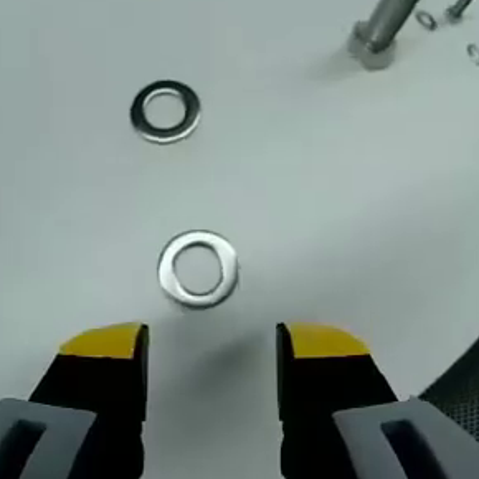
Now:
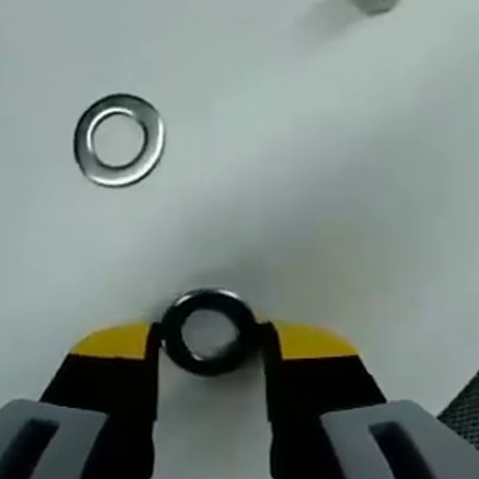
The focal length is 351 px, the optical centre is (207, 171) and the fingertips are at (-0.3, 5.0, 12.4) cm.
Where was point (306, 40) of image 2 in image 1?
[313, 78]
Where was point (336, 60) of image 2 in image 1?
[333, 97]
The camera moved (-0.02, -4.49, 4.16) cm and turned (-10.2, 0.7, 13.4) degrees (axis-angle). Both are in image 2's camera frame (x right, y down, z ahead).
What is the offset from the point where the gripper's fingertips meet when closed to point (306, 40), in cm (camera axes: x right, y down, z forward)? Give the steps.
Same point in image 1: (313, 78)
Lens distortion: large, but it mostly cancels out here
Without the rotation = (313, 78) rotated by (10.2, -0.7, -13.4) degrees = (282, -16)
Disparity in y = -16 − 40 = -56 px
Pixels from centre = -16 − 171 = -187 px
Depth = (focal length × move down − pixels from centre × move ahead) / disparity = (351 × (-4.49) − (-187) × 4.16) / (-56) = (-1575.99 − (-777.92)) / (-56) = -798.07 / (-56) = 14.3 cm
Right of the camera ≈ 4.4 cm
Down from the camera ≈ -5.8 cm
Offset = (right, down, depth) − fingertips = (4.4, -5.8, 14.3) − (-0.3, 5.0, 12.4) = (4.7, -10.8, 1.9) cm
Between the fingers? no
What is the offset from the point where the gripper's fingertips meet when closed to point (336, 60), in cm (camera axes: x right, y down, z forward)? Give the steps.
Same point in image 1: (333, 97)
Lens distortion: large, but it mostly cancels out here
Without the rotation = (333, 97) rotated by (10.2, -0.7, -13.4) degrees = (307, 0)
Disparity in y = 0 − 60 = -60 px
Pixels from centre = 0 − 171 = -171 px
Depth = (focal length × move down − pixels from centre × move ahead) / disparity = (351 × (-4.49) − (-171) × 4.16) / (-60) = (-1575.99 − (-711.36)) / (-60) = -864.63 / (-60) = 14.4 cm
Right of the camera ≈ 5.8 cm
Down from the camera ≈ -5.0 cm
Offset = (right, down, depth) − fingertips = (5.8, -5.0, 14.4) − (-0.3, 5.0, 12.4) = (6.1, -10.0, 2.0) cm
Between the fingers? no
